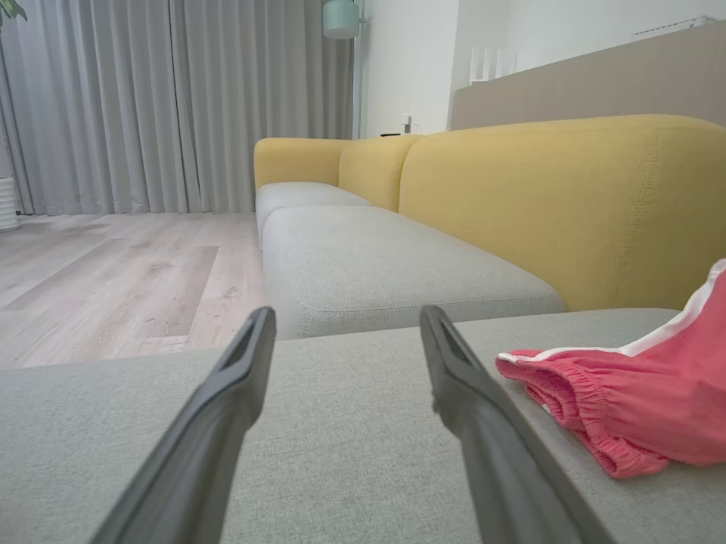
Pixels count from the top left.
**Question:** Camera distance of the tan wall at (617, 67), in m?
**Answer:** 1.037 m, roughly.

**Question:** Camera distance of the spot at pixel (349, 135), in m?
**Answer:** 3.665 m, roughly.

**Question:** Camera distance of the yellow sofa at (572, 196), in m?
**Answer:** 0.801 m, roughly.

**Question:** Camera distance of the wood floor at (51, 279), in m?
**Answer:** 1.611 m, roughly.

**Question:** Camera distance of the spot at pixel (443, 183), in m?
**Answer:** 1.332 m, roughly.

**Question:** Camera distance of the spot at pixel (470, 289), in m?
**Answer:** 0.711 m, roughly.

